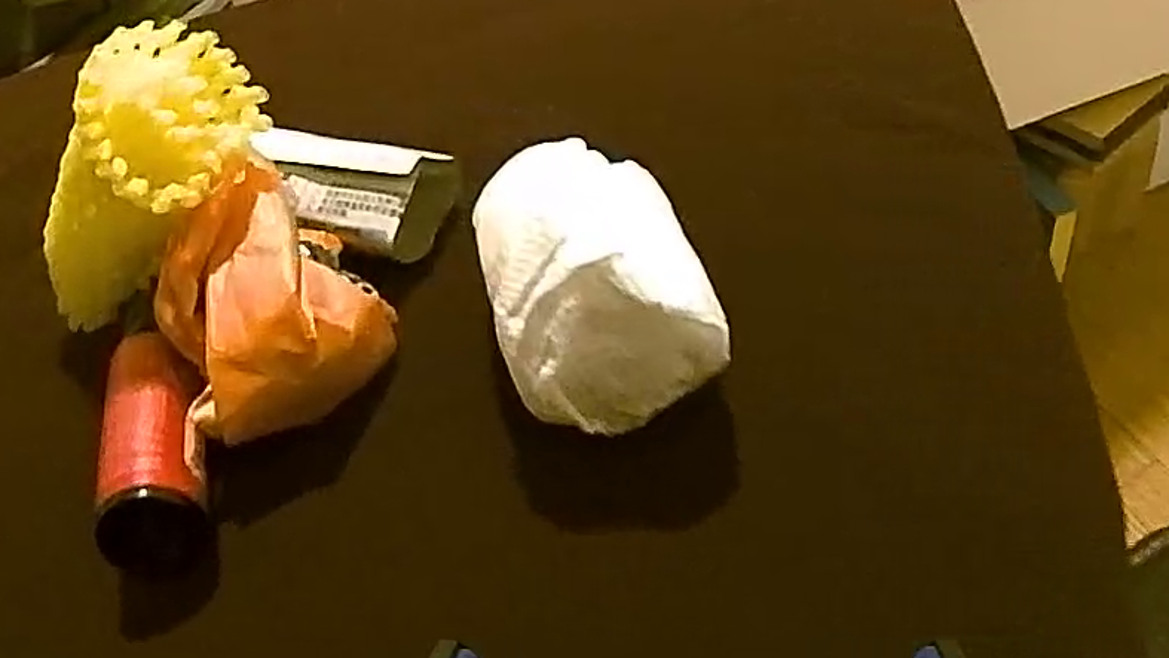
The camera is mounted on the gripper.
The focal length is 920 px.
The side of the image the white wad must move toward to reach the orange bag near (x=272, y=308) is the left.
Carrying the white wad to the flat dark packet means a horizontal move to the left in the frame.
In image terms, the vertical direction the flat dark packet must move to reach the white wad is down.
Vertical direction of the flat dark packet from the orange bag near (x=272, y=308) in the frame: up
